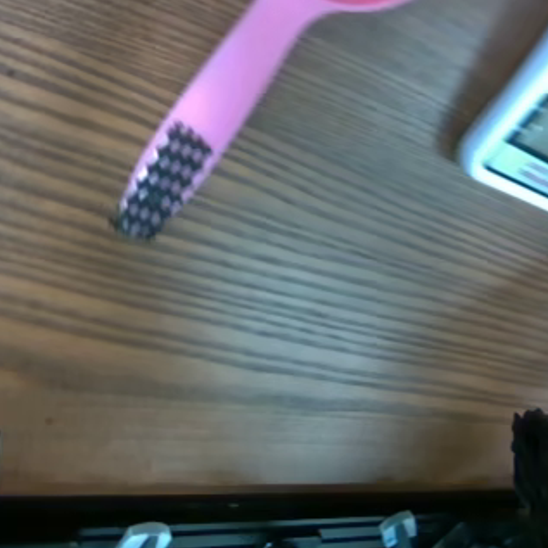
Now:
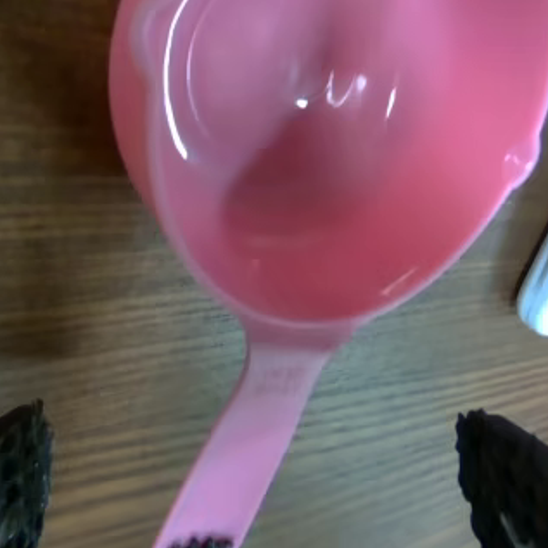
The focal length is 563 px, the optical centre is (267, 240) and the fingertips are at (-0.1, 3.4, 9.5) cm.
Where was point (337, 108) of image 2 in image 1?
out of view
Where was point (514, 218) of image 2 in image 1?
[472, 68]
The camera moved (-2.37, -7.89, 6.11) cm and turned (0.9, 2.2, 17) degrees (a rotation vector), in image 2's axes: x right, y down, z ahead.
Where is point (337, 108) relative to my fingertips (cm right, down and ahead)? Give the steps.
In image 1: out of view, so can't triangulate
Estimated depth ~ 10.9 cm
Right of the camera = (x - centre x) * depth / focal length = (337 - 267) * 10.9 / 563 = 1.4 cm
Down from the camera = (y - centre y) * depth / focal length = (108 - 240) * 10.9 / 563 = -2.6 cm
From the fingertips = (right, down, depth) - fingertips = (1.4, -2.6, 10.9) - (-0.1, 3.4, 9.5) = (1.5, -6.0, 1.4) cm
Would the fingertips close on that exact spot? no
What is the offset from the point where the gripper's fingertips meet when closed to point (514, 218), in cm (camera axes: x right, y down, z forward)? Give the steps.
In image 1: (472, 68)
Lens distortion: small
Corrected for the turn = (472, 68) rotated by (-0.9, -2.2, -17) degrees = (391, 31)
Parallax in y = 31 - 218 = -187 px
Pixels from centre = 31 - 240 = -209 px
Depth = (focal length * move down - pixels from centre * move ahead) / parallax = (563 * (-7.89) - (-209) * 6.11) / (-187) = (-4442.07 - (-1276.99)) / (-187) = -3165.08 / (-187) = 16.9 cm
Right of the camera = (x - centre x) * depth / focal length = (514 - 267) * 16.9 / 563 = 7.4 cm
Down from the camera = (y - centre y) * depth / focal length = (218 - 240) * 16.9 / 563 = -0.7 cm
From the fingertips = (right, down, depth) - fingertips = (7.4, -0.7, 16.9) - (-0.1, 3.4, 9.5) = (7.5, -4.1, 7.4) cm
Would the fingertips close on that exact spot? no
